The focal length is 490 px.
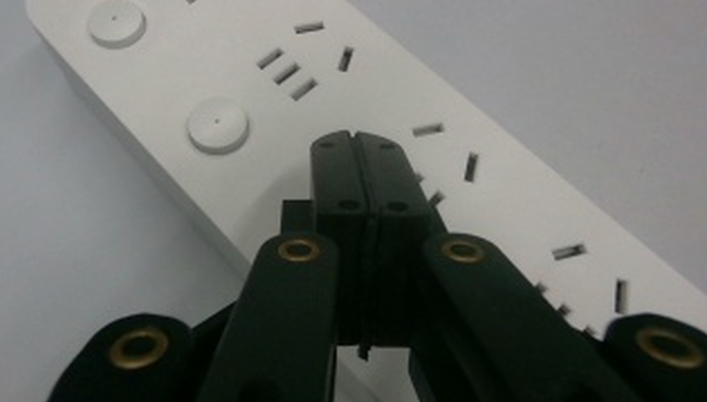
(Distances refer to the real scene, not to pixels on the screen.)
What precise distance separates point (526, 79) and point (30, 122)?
16.1cm

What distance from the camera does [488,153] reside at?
0.12m

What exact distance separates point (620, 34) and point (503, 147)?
94mm

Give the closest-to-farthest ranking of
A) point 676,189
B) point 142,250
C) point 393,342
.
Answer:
point 393,342 → point 142,250 → point 676,189

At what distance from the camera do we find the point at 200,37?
0.12 meters

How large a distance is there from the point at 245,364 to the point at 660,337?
52 mm

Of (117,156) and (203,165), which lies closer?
(203,165)

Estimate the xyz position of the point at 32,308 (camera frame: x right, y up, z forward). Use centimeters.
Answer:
(-8.6, -2.9, 12.3)

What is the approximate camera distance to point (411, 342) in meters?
0.08

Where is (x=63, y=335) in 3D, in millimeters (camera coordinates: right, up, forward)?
(-76, -35, 122)

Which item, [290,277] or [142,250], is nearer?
[290,277]

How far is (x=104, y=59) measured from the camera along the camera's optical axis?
118mm

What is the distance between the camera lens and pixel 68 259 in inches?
5.08

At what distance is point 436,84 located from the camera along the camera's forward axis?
125 mm

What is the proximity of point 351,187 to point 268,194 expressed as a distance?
1.21 inches

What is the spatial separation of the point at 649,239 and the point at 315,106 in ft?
0.35

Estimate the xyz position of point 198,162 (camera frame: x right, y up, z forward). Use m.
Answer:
(-0.036, 0.009, 0.111)

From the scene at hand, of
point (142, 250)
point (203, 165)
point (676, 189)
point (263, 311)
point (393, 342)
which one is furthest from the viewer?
point (676, 189)

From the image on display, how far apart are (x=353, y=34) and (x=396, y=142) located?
0.111 ft

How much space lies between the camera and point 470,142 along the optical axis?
0.393 ft

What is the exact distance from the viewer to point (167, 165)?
110 millimetres

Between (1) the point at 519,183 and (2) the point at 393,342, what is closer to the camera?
(2) the point at 393,342

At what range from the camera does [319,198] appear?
0.270 ft
